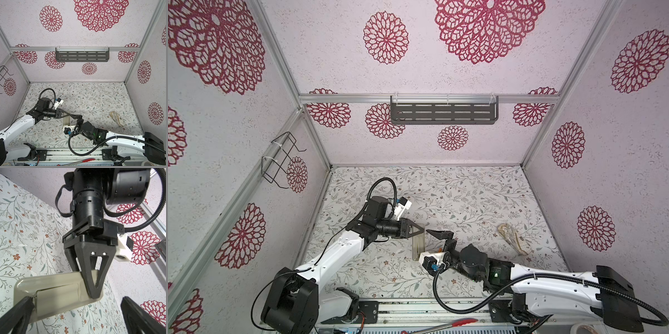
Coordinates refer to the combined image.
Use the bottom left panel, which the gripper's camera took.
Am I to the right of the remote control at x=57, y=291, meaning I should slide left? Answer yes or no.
yes

